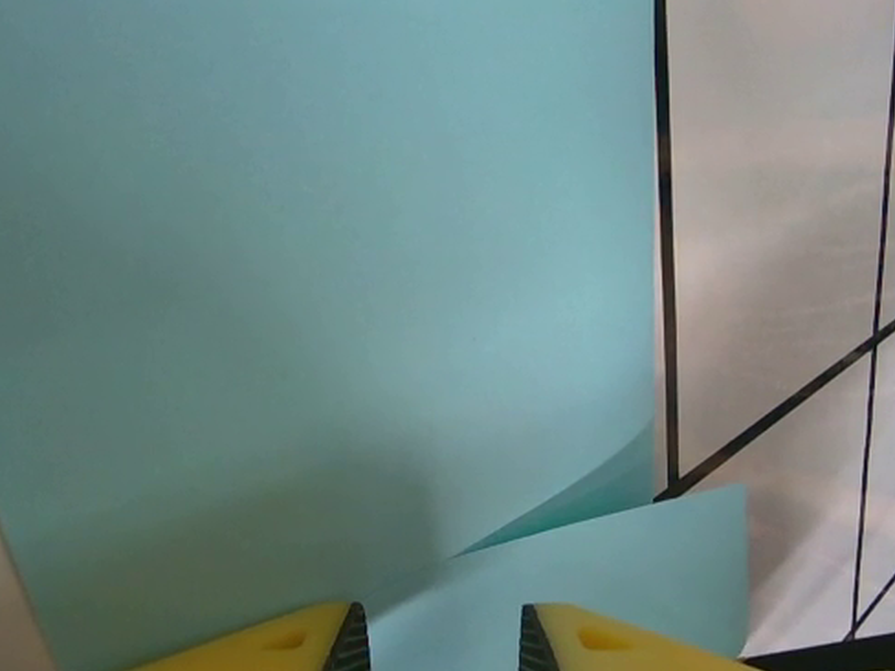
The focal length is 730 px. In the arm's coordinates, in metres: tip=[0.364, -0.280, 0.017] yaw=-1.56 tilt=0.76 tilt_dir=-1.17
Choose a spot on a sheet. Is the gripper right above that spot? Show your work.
Sheet: pixel (252, 257)
Going straight down, the gripper lands at: (399, 608)
Error right in the picture ~ -0.020 m
Error up in the picture ~ 0.048 m
Picture right, in the arm's axes = (cos(yaw), sin(yaw)) = (cos(-1.56), sin(-1.56)) = (0.011, -1.000)
Picture up, in the arm's axes = (-sin(yaw), cos(yaw)) = (1.000, 0.011)
Move = error right * picture right + error up * picture up = -0.020 * (0.011, -1.000) + 0.048 * (1.000, 0.011) = (0.048, 0.021) m
Goal = tip + move = (0.364, -0.280) + (0.048, 0.021) = (0.412, -0.259) m
Distance to move = sqrt(0.048**2 + 0.021**2) = 0.052 m
Lined up (within 0.02 m)? 0.052 >= 0.02, so no
